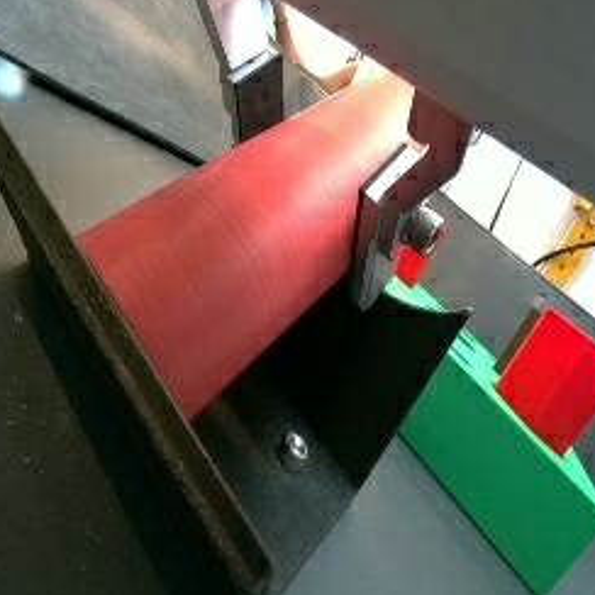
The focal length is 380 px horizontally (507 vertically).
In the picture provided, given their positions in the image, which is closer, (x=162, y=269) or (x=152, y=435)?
(x=152, y=435)

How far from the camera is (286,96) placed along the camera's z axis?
1.999 ft

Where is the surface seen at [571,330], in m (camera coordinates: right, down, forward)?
(0.158, 0.014, 0.218)

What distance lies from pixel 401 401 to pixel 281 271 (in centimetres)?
6.9

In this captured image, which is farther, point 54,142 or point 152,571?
point 54,142

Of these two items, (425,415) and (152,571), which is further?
(425,415)

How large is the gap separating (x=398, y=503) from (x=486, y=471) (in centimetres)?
6.9

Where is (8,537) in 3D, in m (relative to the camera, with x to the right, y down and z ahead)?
(-0.058, 0.036, 0.075)

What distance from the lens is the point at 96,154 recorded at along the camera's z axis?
246 millimetres

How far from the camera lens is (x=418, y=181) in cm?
10.1

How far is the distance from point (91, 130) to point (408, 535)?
283 mm

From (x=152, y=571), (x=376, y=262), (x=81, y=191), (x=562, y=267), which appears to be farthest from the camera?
(x=562, y=267)

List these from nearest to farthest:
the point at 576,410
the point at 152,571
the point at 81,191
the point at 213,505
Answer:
1. the point at 213,505
2. the point at 152,571
3. the point at 81,191
4. the point at 576,410

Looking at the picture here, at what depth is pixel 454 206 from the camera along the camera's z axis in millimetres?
561

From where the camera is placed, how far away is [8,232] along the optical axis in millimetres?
138

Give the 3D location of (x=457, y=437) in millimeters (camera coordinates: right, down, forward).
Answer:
(94, 62, 225)

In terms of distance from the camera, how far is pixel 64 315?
0.380 ft

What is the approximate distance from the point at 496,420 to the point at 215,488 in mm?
200

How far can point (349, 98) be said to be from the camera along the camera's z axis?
13.5cm

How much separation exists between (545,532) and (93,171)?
0.297 metres

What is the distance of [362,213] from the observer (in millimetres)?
112

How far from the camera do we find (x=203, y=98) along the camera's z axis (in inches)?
16.29

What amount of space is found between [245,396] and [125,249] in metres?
0.074
